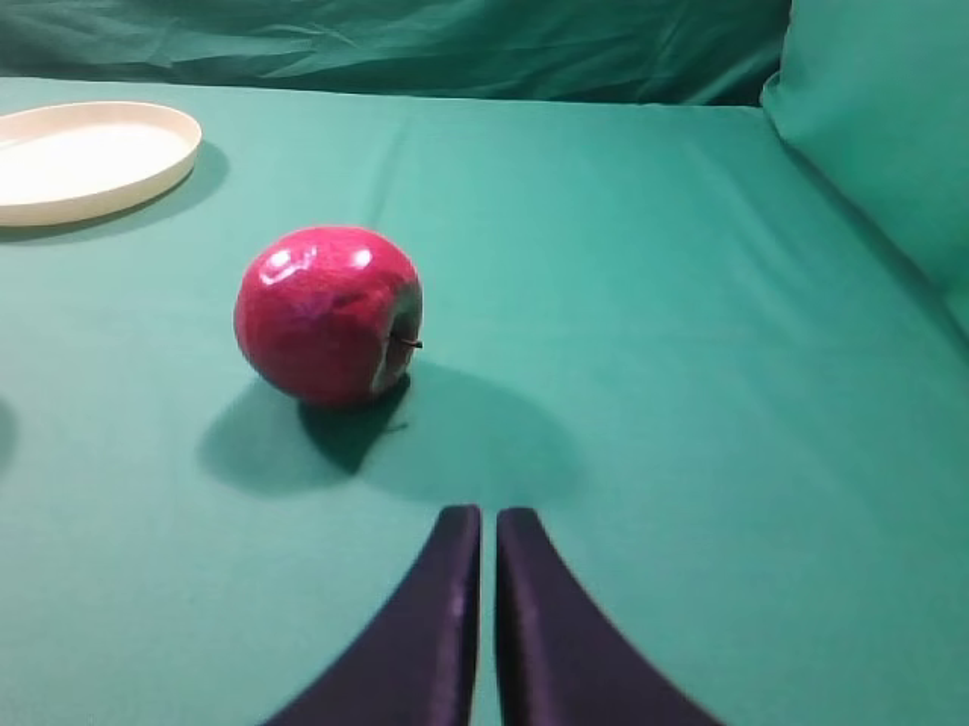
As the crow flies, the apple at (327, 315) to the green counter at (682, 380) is 6.9 inches.
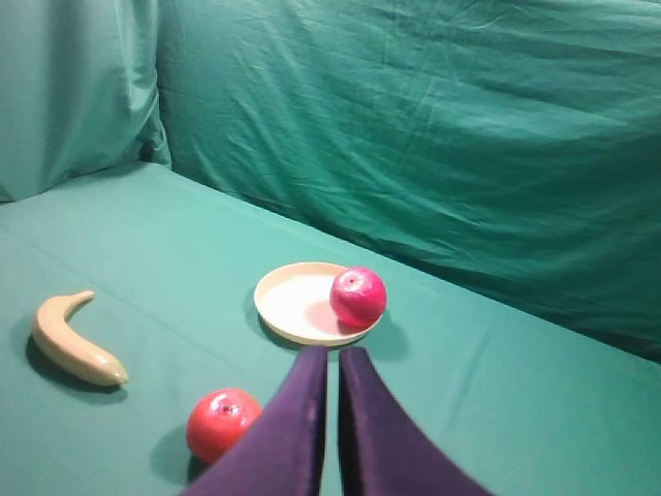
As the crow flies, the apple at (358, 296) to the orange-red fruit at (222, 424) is 9.7 inches.
